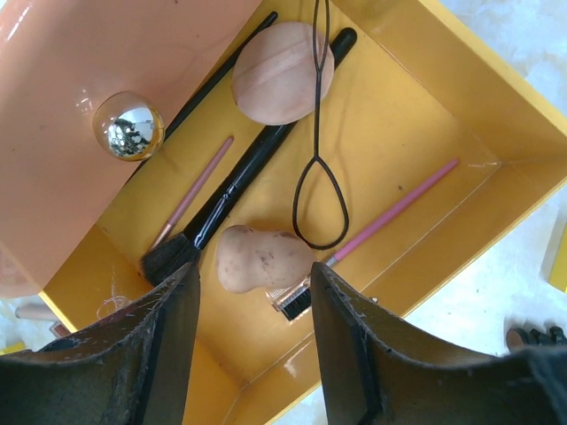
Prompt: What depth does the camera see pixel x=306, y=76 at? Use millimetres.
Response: 198 mm

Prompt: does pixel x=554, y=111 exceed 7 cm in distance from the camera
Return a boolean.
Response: True

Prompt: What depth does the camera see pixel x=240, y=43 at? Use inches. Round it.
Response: 9 in

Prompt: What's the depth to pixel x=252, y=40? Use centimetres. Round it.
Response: 21 cm

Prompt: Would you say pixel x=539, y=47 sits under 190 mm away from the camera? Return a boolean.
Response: False

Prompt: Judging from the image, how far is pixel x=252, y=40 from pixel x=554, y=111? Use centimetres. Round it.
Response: 15 cm

